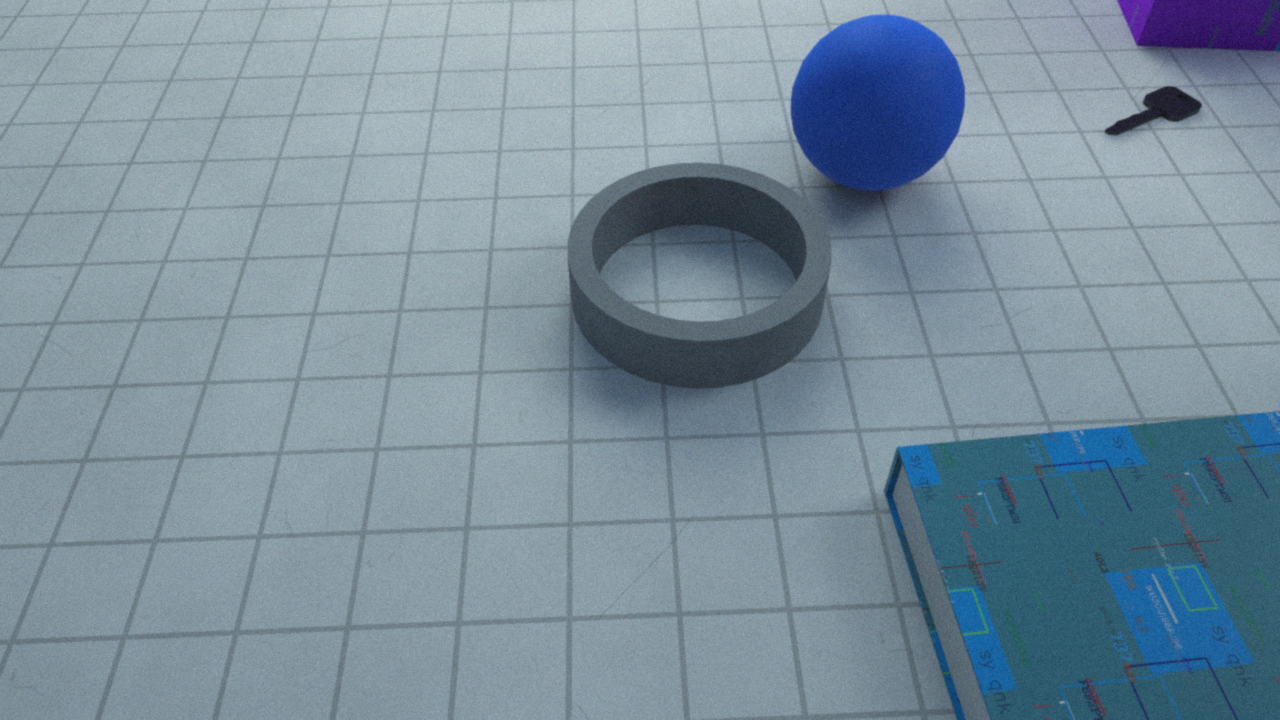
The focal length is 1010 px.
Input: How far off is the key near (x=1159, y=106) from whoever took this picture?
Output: 17 in
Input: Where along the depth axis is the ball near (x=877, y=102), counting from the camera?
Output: 14 in
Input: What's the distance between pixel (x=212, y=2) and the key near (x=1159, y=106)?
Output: 18 in
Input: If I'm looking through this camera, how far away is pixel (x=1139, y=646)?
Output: 10 in
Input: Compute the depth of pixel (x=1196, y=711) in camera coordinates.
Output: 10 in
